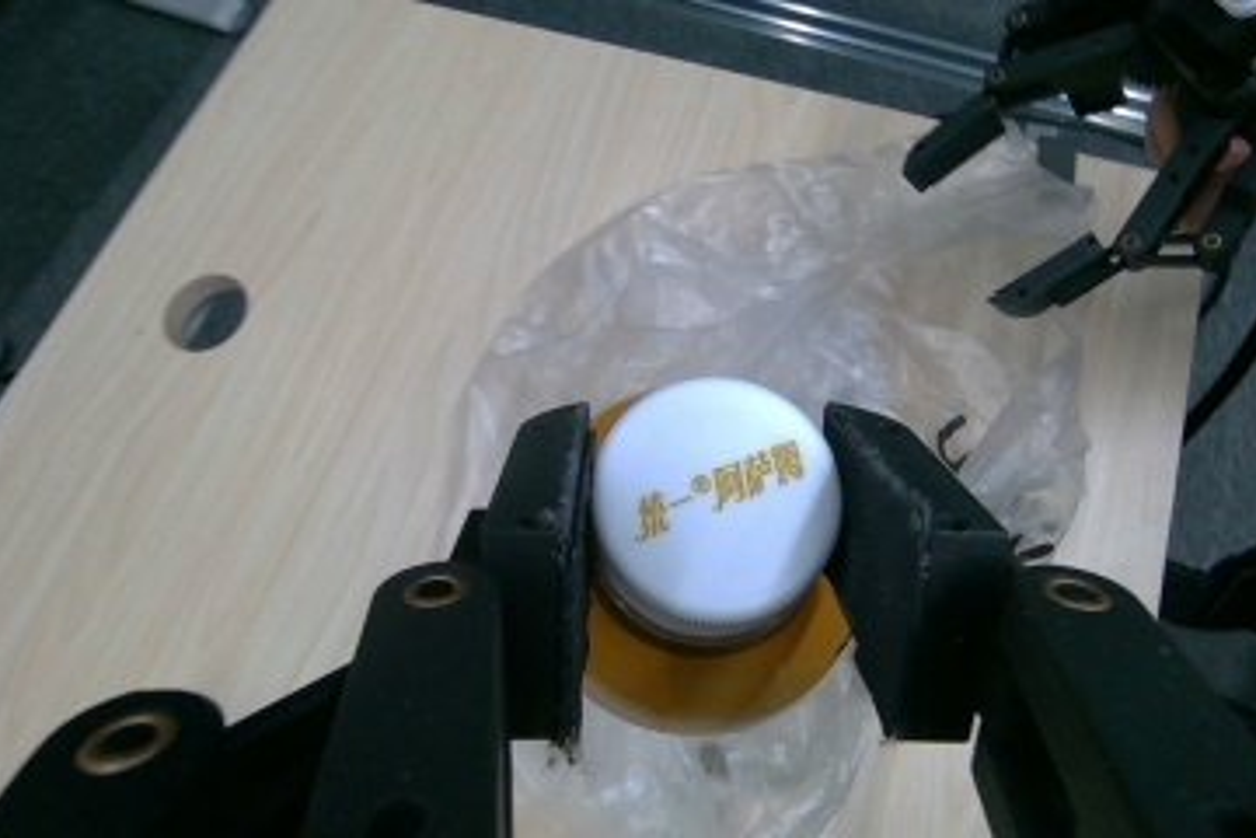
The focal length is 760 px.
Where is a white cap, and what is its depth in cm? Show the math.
Position in the image: (716, 501)
Edges: (716, 378), (716, 640)
Size in the image = 640 - 378 = 262 px
Real size: about 3.2 cm
Distance = focal length * real size / size in the image = 760 * 3.2 / 262 = 9.3 cm
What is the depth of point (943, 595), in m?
0.073
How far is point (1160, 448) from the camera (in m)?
0.367
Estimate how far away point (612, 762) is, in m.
0.283
